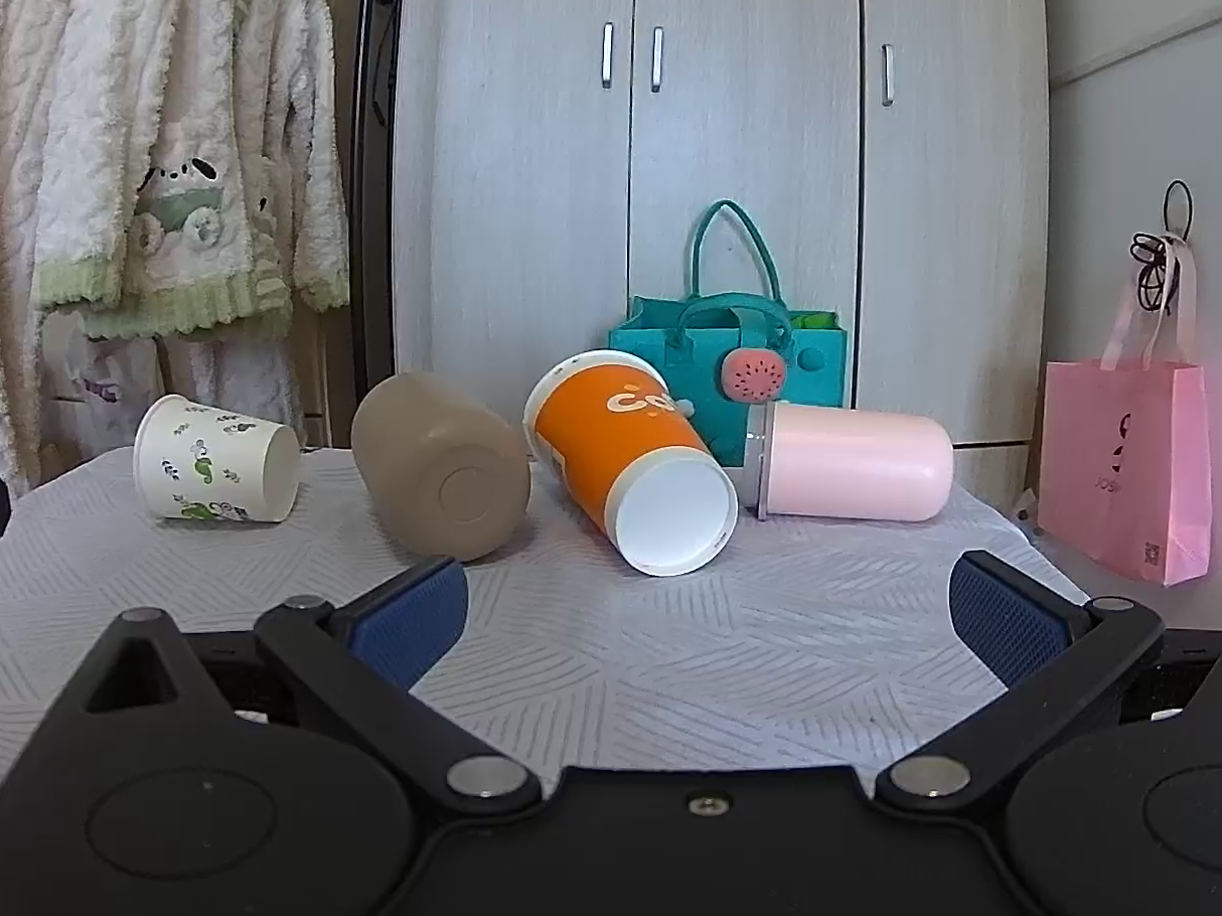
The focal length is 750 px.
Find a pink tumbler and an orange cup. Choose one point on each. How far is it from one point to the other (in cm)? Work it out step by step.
Pink tumbler: pixel (845, 463), depth: about 38.5 cm
Orange cup: pixel (604, 418), depth: about 36.0 cm
Offset in the image plane: about 12.4 cm
Depth offset = 38.5 - 36.0 = 2.5 cm
Straight-line distance = sqrt(offset in the image plane^2 + depth offset^2) = sqrt(12.4^2 + 2.5^2) = 12.6 cm
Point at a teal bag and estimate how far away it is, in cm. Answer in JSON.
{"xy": [688, 336], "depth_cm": 88.9}
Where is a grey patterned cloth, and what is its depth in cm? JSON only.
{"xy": [810, 645], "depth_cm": 27.3}
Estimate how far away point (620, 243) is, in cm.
105.6
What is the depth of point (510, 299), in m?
1.05
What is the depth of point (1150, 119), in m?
0.87
